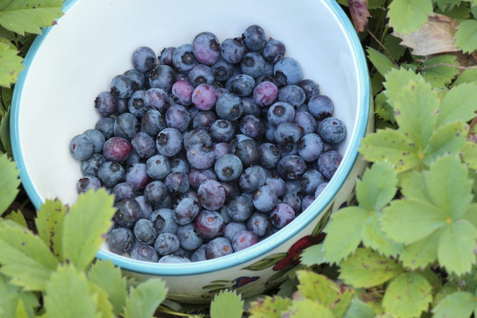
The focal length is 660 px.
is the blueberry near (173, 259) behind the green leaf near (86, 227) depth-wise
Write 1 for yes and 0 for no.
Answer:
1
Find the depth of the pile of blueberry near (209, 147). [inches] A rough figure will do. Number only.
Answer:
15
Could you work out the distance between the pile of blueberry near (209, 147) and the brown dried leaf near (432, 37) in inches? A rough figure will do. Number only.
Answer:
5
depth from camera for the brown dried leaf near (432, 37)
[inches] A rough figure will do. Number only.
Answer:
14
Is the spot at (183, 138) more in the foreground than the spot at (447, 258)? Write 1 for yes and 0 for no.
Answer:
0
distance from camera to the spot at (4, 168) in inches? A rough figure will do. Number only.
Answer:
12
